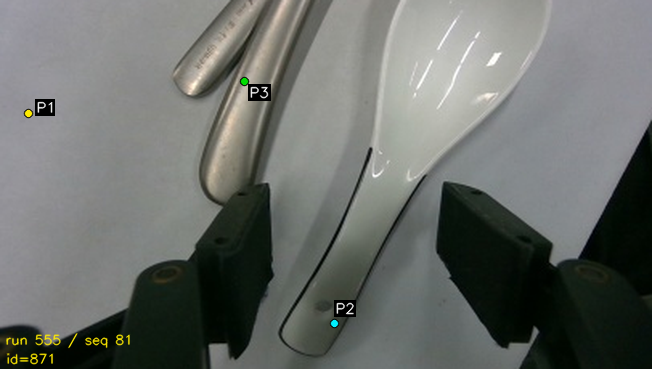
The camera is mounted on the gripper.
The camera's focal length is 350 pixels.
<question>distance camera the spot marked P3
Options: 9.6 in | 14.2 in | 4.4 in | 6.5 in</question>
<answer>4.4 in</answer>
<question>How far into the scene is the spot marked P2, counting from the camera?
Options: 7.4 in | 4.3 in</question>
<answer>4.3 in</answer>
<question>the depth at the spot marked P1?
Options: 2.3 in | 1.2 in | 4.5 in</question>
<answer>4.5 in</answer>
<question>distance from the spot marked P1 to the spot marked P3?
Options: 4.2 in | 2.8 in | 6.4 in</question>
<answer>2.8 in</answer>
